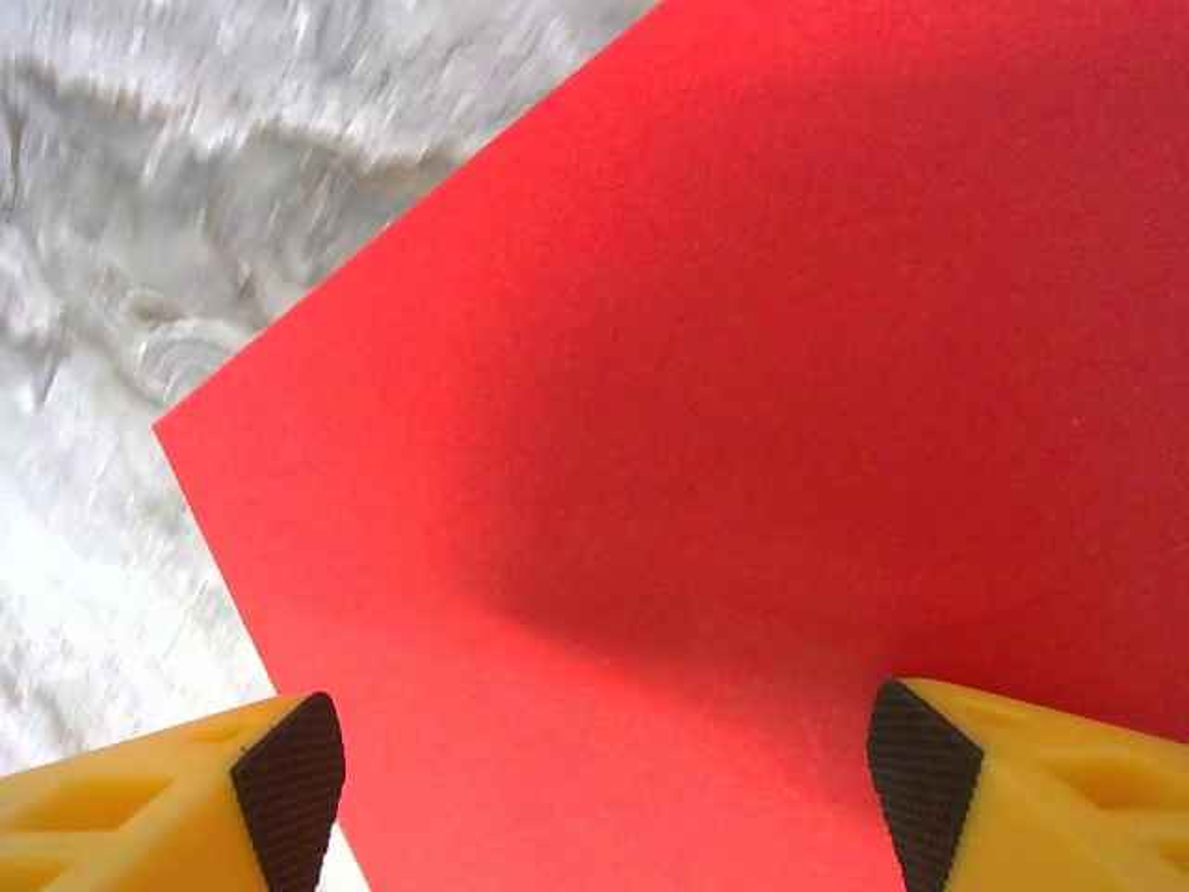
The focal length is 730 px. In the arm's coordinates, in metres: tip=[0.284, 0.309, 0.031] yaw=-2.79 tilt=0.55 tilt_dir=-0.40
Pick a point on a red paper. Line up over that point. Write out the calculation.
Red paper: at (762, 391)
Spot straight below the gripper: (646, 678)
Gap right in the picture ≈ 0.017 m
Gap up in the picture ≈ 0.042 m
Picture right, in the arm's axes = (cos(yaw), sin(yaw)) = (cos(-2.79), sin(-2.79)) = (-0.939, -0.344)
Picture up, in the arm's axes = (-sin(yaw), cos(yaw)) = (0.344, -0.939)
Move = gap right * picture right + gap up * picture up = 0.017 * (-0.939, -0.344) + 0.042 * (0.344, -0.939) = (-0.002, -0.045) m
New position = tip + move = (0.284, 0.309) + (-0.002, -0.045) = (0.282, 0.264) m
Length of the move = sqrt((-0.002)^2 + (-0.045)^2) = 0.045 m
Lined up before the move (within 0.02 m)? 0.045 >= 0.02, so no
